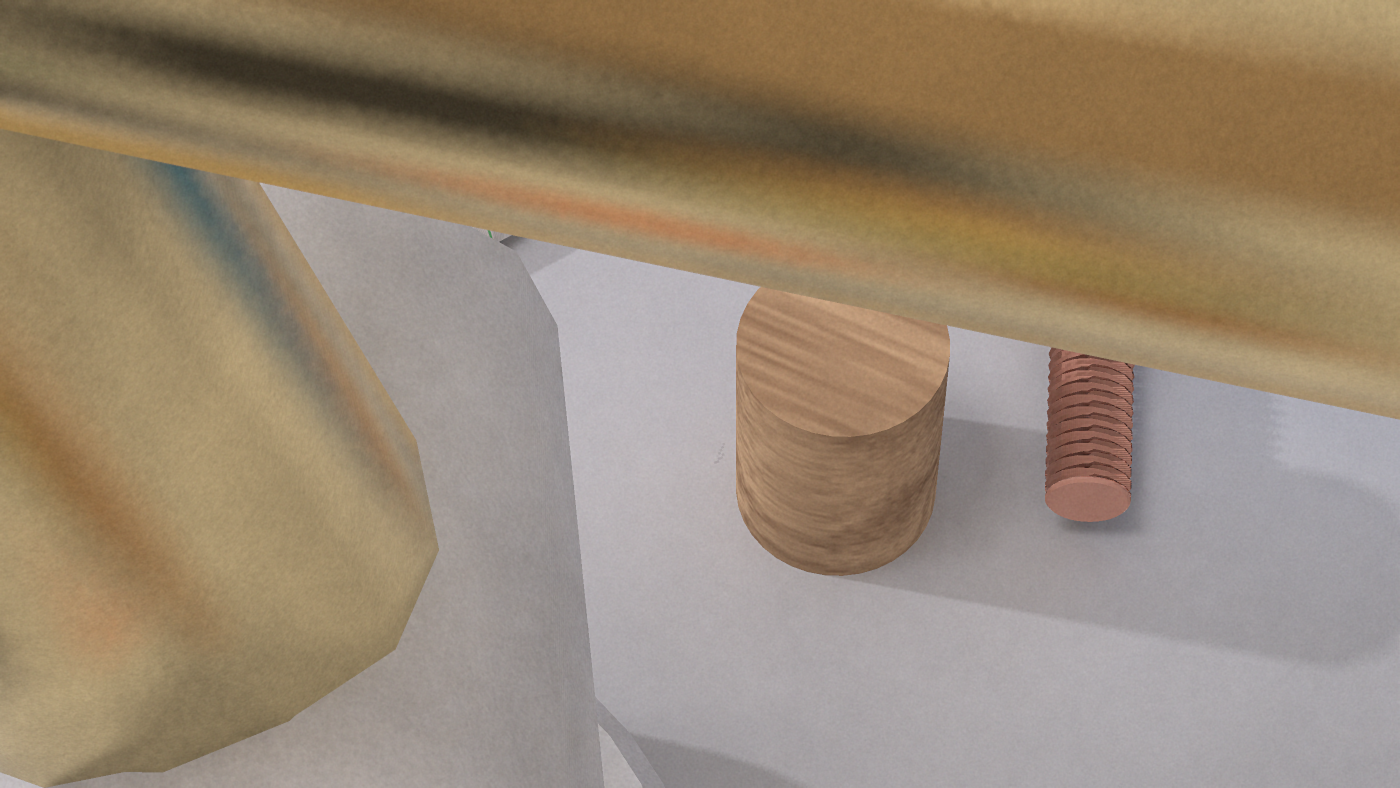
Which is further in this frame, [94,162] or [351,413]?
[351,413]

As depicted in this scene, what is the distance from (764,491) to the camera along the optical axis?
0.617 m

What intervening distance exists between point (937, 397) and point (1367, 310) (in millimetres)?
272

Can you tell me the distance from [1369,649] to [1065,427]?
6.7 centimetres

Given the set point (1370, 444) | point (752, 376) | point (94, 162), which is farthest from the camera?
point (1370, 444)

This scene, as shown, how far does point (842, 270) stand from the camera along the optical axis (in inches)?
12.63

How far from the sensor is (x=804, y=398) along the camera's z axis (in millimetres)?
593

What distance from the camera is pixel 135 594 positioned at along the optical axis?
0.390 m

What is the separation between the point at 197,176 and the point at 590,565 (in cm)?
27.2

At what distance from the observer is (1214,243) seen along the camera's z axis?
0.317 meters

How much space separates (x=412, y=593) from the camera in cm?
44.0

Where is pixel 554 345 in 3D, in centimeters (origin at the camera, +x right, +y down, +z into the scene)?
(-2.1, -0.7, 50.2)

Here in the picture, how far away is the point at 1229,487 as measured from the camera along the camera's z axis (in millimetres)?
641

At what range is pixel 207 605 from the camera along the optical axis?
0.399m

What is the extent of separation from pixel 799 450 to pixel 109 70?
0.315 metres

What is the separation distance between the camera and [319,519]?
41.0 cm

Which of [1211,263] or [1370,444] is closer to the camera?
[1211,263]

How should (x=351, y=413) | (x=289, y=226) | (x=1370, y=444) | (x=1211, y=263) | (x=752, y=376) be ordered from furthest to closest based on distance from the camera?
(x=1370, y=444)
(x=752, y=376)
(x=289, y=226)
(x=351, y=413)
(x=1211, y=263)

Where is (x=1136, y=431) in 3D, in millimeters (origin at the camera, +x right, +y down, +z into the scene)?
(81, 7, 647)

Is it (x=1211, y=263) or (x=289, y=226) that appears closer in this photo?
(x=1211, y=263)

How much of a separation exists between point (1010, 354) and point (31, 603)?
1.001 ft

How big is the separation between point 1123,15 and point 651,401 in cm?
35.3

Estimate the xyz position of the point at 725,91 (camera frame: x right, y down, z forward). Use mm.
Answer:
(2, -26, 299)
